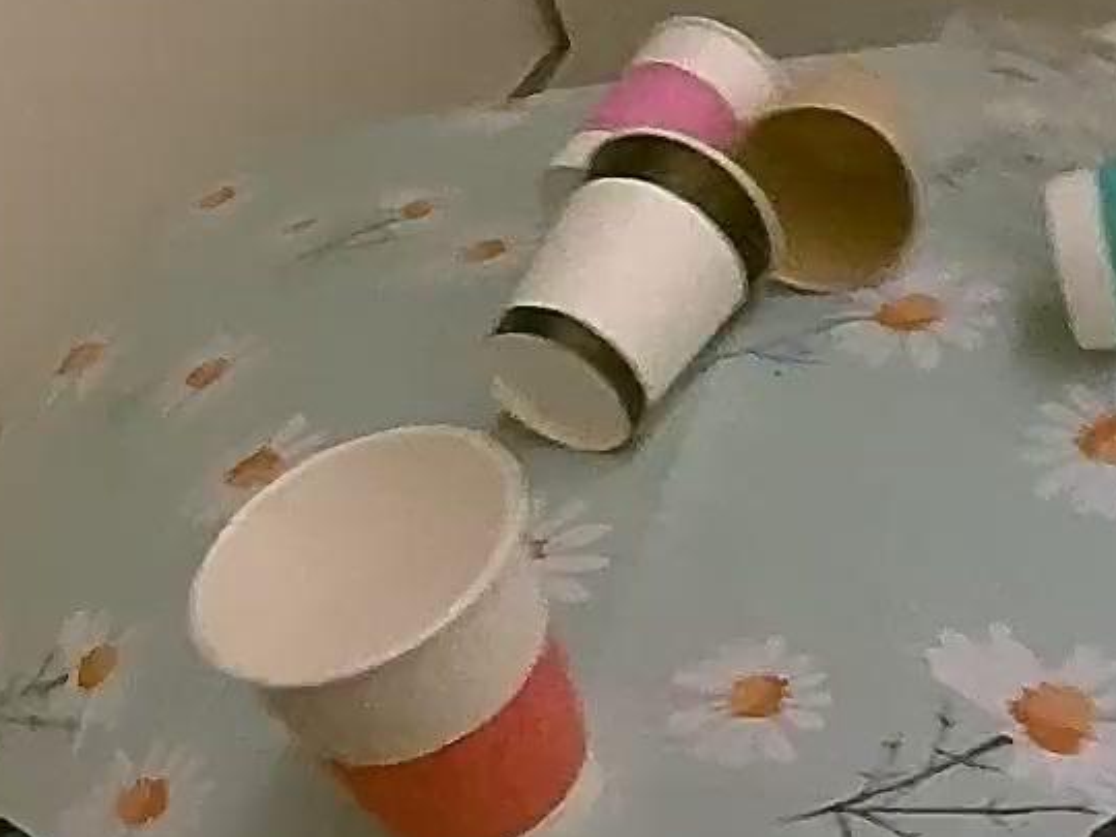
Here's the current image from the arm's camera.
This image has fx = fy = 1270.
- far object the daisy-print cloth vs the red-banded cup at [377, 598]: daisy-print cloth
